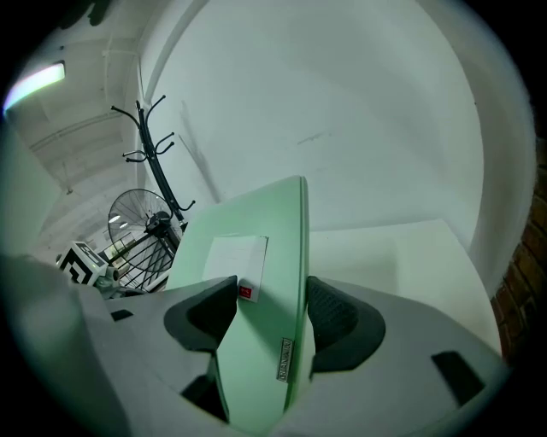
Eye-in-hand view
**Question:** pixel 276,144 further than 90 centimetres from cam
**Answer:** No.

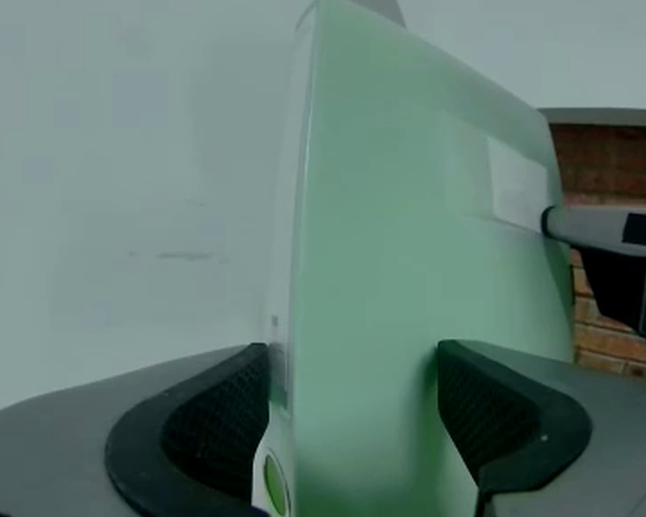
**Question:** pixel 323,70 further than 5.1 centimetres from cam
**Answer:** Yes.

